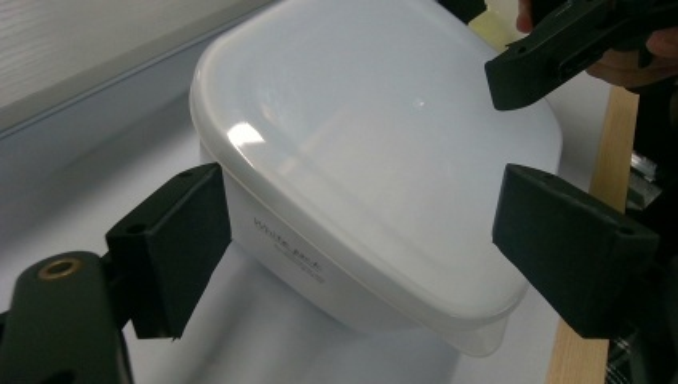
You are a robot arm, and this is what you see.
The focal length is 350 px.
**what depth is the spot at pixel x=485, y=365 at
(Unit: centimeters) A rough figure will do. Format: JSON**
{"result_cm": 15}

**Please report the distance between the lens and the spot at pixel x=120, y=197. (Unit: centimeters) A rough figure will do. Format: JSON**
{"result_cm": 14}

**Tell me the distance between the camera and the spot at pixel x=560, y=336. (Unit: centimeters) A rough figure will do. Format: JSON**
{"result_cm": 19}

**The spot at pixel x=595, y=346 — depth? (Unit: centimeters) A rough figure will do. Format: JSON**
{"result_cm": 19}

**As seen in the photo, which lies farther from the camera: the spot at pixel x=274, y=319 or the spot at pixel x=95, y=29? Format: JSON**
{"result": "spot at pixel x=95, y=29"}

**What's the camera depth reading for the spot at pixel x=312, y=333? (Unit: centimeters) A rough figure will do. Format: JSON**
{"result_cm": 14}

